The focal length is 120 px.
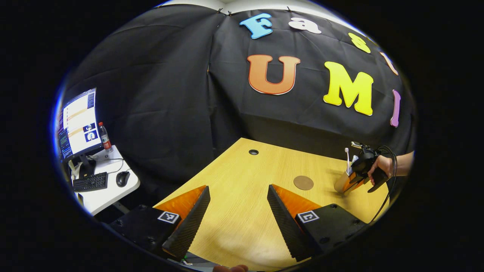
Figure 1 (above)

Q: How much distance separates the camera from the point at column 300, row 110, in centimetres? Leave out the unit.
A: 57.3
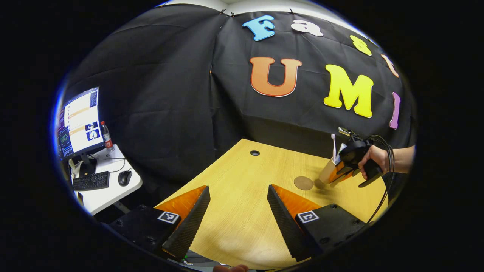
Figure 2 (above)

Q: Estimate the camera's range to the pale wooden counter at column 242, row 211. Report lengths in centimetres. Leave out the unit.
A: 27.6
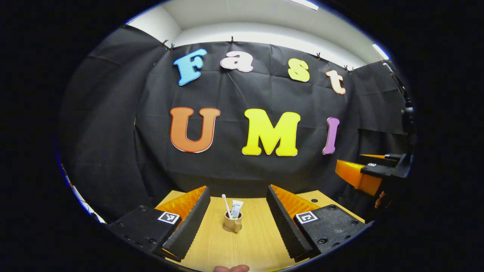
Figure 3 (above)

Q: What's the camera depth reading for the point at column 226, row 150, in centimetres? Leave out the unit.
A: 65.0
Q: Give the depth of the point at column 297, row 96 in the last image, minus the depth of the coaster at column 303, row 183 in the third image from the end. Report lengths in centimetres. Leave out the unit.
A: 27.3
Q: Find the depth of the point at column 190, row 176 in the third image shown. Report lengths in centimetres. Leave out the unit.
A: 63.8
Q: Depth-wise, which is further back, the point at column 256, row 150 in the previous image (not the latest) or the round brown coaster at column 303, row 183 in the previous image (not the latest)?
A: point at column 256, row 150 in the previous image (not the latest)
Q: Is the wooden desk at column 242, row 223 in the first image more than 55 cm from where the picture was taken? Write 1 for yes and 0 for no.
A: 0
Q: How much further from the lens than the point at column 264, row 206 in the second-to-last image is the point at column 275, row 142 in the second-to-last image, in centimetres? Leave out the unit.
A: 41.9
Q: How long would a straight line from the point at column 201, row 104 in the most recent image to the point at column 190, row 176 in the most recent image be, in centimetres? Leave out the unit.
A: 50.2
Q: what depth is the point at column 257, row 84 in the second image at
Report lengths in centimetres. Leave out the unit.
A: 65.0
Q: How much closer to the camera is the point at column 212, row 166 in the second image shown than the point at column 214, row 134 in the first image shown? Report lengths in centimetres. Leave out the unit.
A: 44.1
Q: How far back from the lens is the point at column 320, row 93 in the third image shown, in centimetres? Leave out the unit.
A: 66.3
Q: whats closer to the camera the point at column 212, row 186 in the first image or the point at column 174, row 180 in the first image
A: point at column 212, row 186 in the first image
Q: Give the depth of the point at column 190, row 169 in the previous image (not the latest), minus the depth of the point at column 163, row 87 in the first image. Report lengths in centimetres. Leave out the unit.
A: 29.3
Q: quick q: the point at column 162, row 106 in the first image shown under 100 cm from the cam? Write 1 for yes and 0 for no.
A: 1
